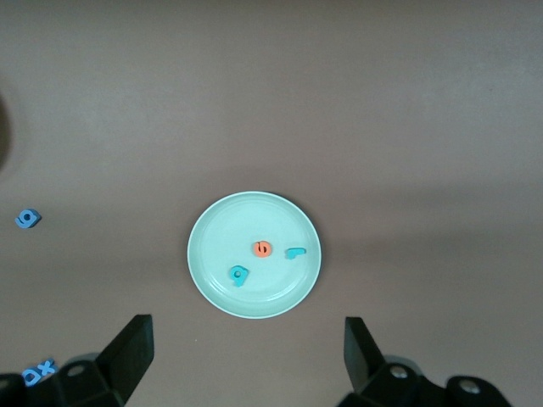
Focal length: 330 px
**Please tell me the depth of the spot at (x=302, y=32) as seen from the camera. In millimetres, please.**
I'd say 448 mm.

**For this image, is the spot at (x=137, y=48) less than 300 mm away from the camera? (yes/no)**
No

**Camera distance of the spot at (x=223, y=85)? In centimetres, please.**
Somewhere near 46.5 cm.

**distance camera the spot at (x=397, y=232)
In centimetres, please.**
About 49.6 cm.

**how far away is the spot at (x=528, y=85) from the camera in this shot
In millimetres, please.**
449 mm, roughly.

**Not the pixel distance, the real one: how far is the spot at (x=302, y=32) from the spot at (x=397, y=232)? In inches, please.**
Roughly 12.6 in in a straight line.

